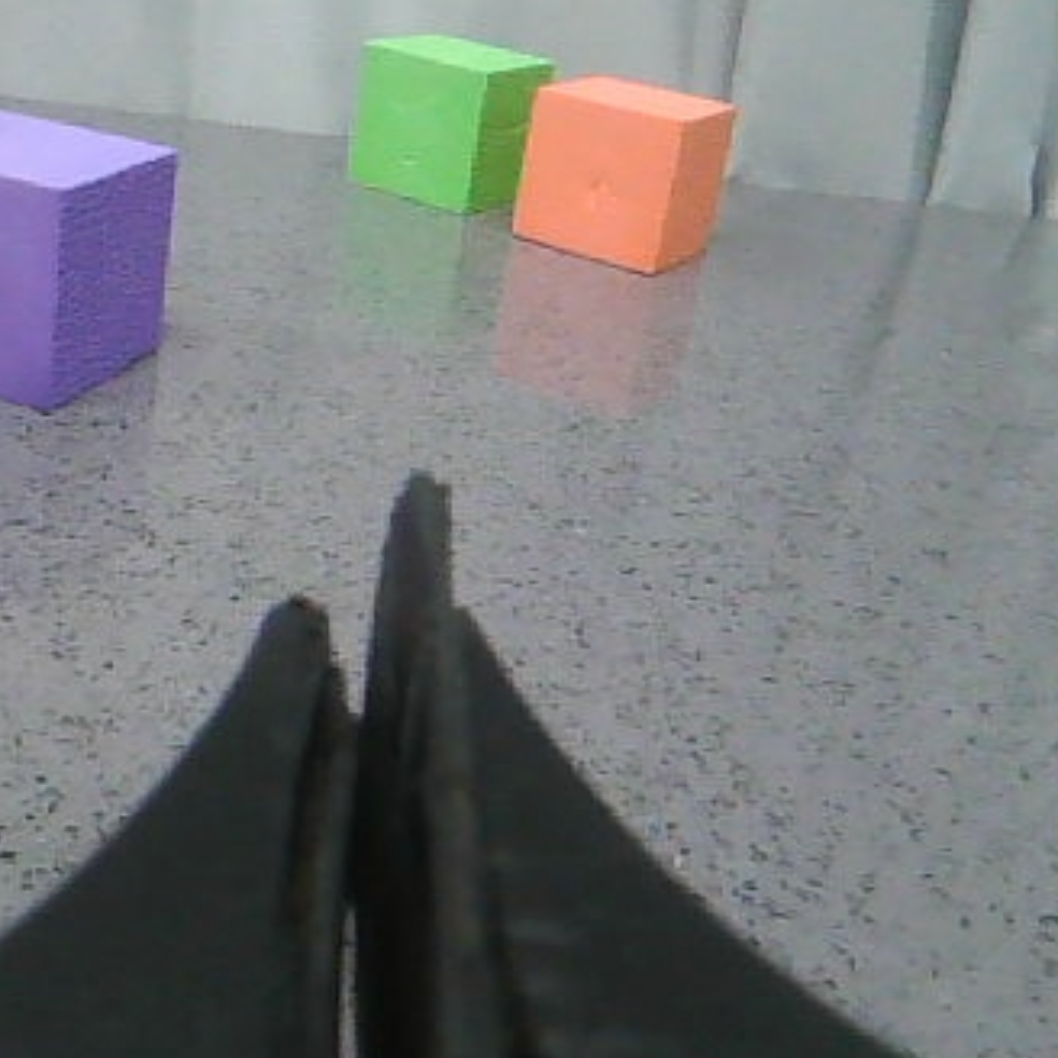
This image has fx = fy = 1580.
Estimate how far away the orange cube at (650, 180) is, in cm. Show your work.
Physical size ≈ 7.9 cm
Edges: (527, 153), (719, 195)
Size in pixels = √((719 − 527)² + (195 − 153)²) = 197 px
Depth = focal length × physical size / size in pixels = 1580 × 7.9 / 197 = 63.4 cm
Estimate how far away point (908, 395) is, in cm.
51.1
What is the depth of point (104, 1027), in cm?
6.4
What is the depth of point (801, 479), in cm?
43.3
